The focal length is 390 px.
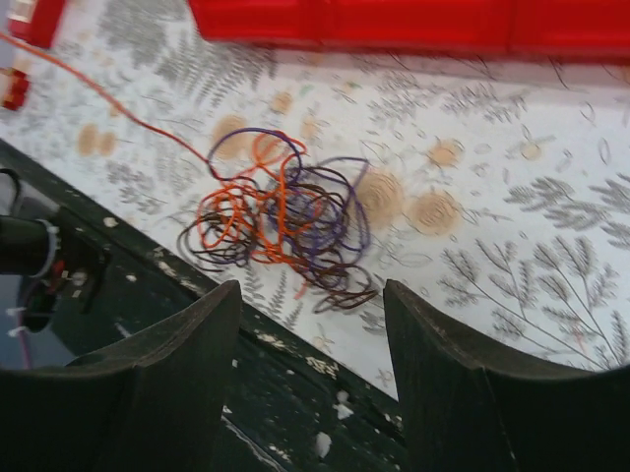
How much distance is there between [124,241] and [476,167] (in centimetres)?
33.6

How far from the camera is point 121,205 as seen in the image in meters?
0.392

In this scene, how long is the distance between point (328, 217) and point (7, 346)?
0.453 meters

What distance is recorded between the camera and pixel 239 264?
0.309 meters

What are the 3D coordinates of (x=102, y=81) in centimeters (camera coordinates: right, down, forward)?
(-24.3, -18.2, 43.8)

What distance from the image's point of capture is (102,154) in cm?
41.9

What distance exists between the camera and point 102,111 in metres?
0.430

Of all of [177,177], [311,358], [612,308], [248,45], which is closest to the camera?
[612,308]

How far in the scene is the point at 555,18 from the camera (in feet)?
0.606

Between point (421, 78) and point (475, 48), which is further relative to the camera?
point (421, 78)

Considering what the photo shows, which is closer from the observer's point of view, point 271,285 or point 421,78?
point 421,78

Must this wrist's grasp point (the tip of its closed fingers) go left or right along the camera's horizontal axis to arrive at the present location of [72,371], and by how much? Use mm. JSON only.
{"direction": "left", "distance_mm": 38}

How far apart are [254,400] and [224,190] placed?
6.63 inches

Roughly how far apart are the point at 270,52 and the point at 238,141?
0.078 m

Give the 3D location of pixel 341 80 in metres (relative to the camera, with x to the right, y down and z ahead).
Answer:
(0.019, -0.119, 0.286)

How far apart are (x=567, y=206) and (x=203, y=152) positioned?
28.0 cm

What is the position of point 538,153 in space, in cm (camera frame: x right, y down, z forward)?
(12.6, -4.9, 21.7)

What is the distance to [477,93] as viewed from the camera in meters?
0.237

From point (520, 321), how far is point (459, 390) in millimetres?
165

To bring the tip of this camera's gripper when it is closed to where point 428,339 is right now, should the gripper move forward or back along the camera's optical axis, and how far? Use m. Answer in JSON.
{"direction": "back", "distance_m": 0.059}

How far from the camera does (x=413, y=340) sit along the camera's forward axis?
0.342 feet

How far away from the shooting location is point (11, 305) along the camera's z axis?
1.559ft

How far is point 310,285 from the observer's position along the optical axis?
0.906 feet

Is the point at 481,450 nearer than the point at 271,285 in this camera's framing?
Yes

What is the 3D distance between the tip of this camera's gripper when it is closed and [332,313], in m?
0.121

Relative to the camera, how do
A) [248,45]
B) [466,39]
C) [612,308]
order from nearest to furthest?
[612,308] < [466,39] < [248,45]

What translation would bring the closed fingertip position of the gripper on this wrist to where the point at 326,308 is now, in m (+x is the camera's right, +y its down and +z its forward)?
(0.009, 0.028, 0.119)
